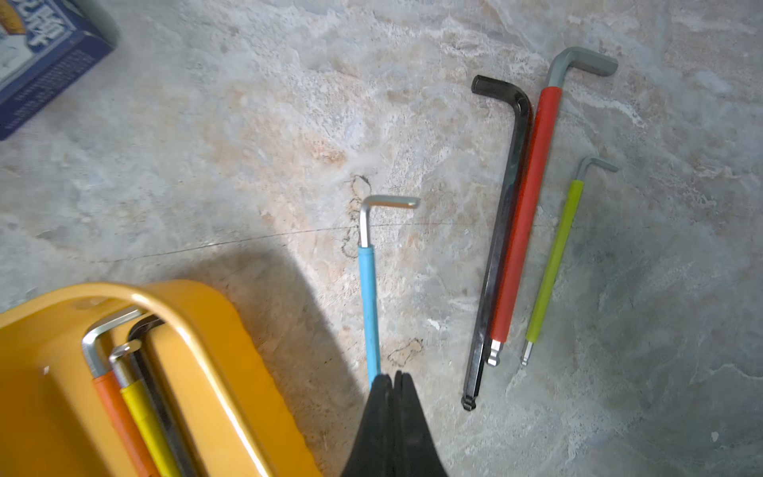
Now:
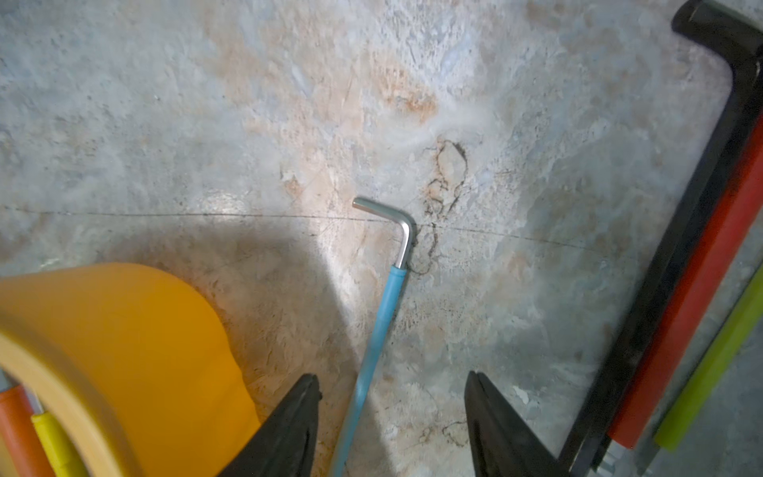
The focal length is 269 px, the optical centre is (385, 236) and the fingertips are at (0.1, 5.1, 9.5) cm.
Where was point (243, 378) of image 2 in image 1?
[253, 344]
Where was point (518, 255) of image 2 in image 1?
[413, 235]
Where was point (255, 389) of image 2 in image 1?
[261, 351]
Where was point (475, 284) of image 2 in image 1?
[390, 257]
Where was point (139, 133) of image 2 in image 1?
[171, 203]
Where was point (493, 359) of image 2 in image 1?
[411, 304]
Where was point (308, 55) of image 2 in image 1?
[266, 142]
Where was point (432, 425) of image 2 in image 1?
[380, 355]
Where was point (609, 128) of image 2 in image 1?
[450, 151]
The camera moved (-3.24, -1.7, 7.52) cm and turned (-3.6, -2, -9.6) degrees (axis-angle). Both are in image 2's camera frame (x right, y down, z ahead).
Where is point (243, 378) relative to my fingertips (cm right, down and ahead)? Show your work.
Same point in image 1: (253, 344)
Lens distortion: small
Corrected for the turn = (253, 344) rotated by (3.6, 2, 9.6) degrees = (253, 302)
Shift in y = 302 - 378 = -76 px
Pixels from centre = 302 - 236 = 66 px
Depth = (focal length * move down - pixels from centre * move ahead) / shift = (269 * (-1.7) - 66 * 7.52) / (-76) = (-457.3 - 496.32) / (-76) = -953.62 / (-76) = 12.5 cm
Right of the camera ~ -6.7 cm
Down from the camera ~ 6.2 cm
Offset = (right, down, depth) - fingertips = (-6.7, 6.2, 12.5) - (0.1, 5.1, 9.5) = (-6.8, 1.1, 3.0) cm
Would the fingertips close on that exact spot? no
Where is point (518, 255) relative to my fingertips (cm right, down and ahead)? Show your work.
Same point in image 1: (413, 235)
Lens distortion: small
Corrected for the turn = (413, 235) rotated by (3.6, 2, 9.6) degrees = (424, 224)
Shift in x = 424 - 518 = -94 px
Pixels from centre = 424 - 385 = 39 px
Depth = (focal length * move right - pixels from centre * move ahead) / shift = (269 * (-3.24) - 39 * 7.52) / (-94) = (-871.56 - 293.28) / (-94) = -1164.84 / (-94) = 12.4 cm
Right of the camera = (x - centre x) * depth / focal length = (518 - 385) * 12.4 / 269 = 6.1 cm
Down from the camera = (y - centre y) * depth / focal length = (255 - 236) * 12.4 / 269 = 0.9 cm
Offset = (right, down, depth) - fingertips = (6.1, 0.9, 12.4) - (0.1, 5.1, 9.5) = (6.0, -4.2, 2.9) cm
Would the fingertips close on that exact spot? no
